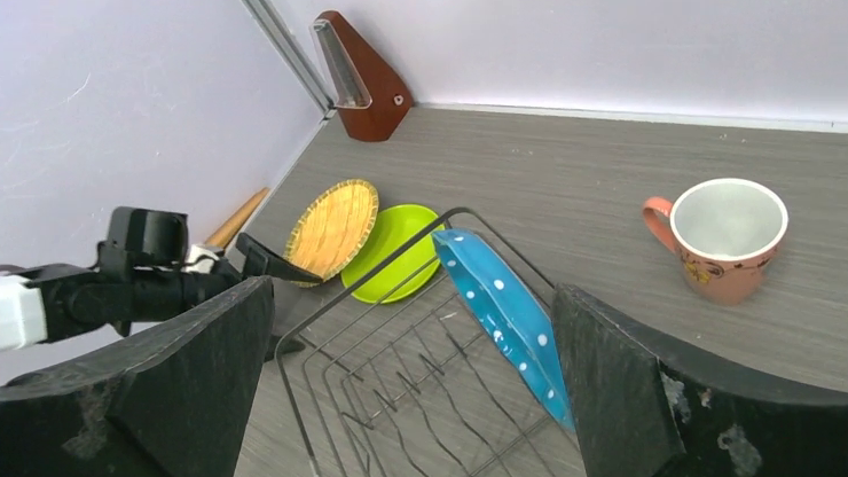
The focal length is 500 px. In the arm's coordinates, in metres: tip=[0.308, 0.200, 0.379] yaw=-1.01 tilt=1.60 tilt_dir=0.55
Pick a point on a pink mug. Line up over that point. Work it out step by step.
Pink mug: at (727, 236)
Spot straight below the gripper: below the image
Gap right in the image ≈ 0.174 m
Gap up in the image ≈ 0.209 m
Image right, in the arm's axes = (cos(yaw), sin(yaw)) = (cos(-1.01), sin(-1.01)) = (0.532, -0.847)
Image up, in the arm's axes = (-sin(yaw), cos(yaw)) = (0.847, 0.532)
Move = gap right × image right + gap up × image up = 0.174 × (0.532, -0.847) + 0.209 × (0.847, 0.532) = (0.270, -0.036) m
New position = tip + move = (0.308, 0.200) + (0.270, -0.036) = (0.578, 0.164) m
Length of the move = √(0.270² + (-0.036)²) = 0.272 m
Lined up already (within 0.02 m)? 0.272 ≥ 0.02, so no
